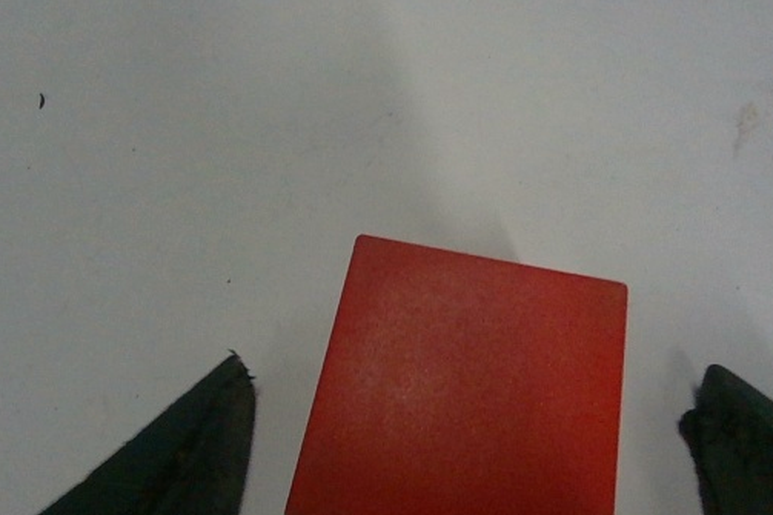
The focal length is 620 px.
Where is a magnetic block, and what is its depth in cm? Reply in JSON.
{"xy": [466, 408], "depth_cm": 7.9}
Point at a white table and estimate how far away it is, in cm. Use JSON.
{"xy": [218, 94], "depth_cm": 13.8}
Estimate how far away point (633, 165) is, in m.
0.128
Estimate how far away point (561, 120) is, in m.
0.133
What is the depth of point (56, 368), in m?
0.112
